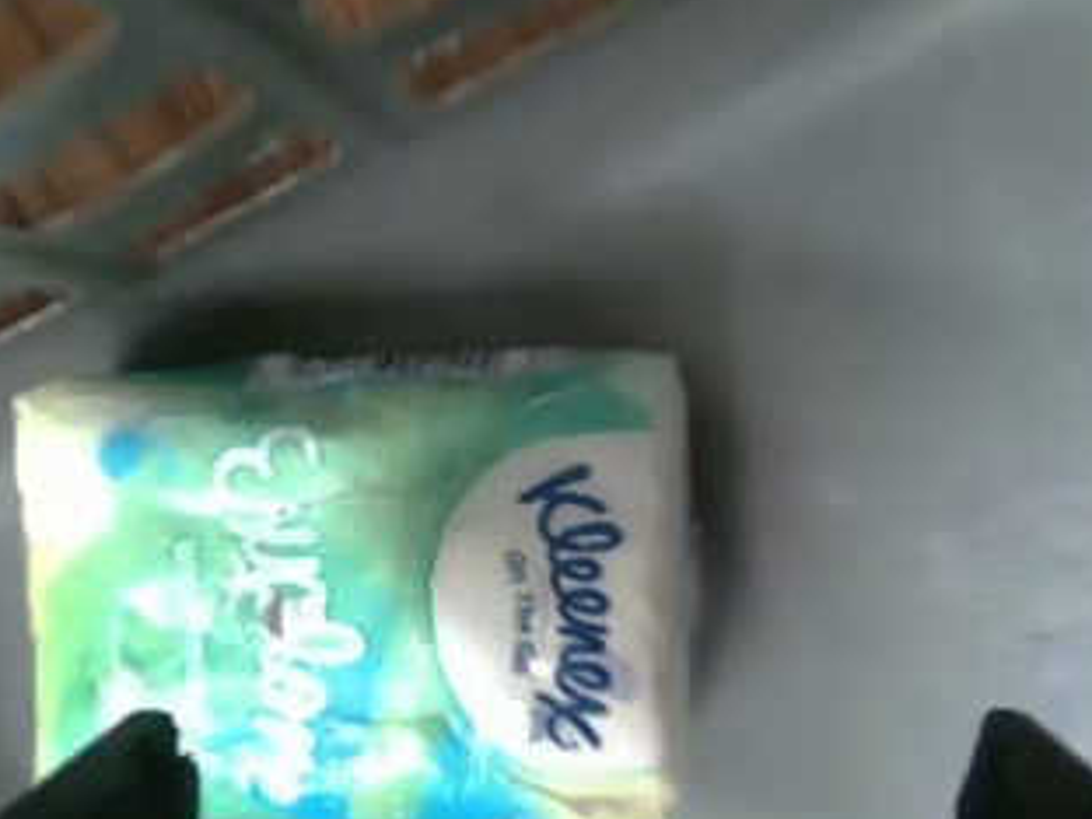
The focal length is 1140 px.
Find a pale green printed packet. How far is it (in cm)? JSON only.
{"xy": [362, 554], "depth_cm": 11.5}
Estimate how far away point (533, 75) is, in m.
0.129
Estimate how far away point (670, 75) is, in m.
0.128
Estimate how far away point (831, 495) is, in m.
0.132
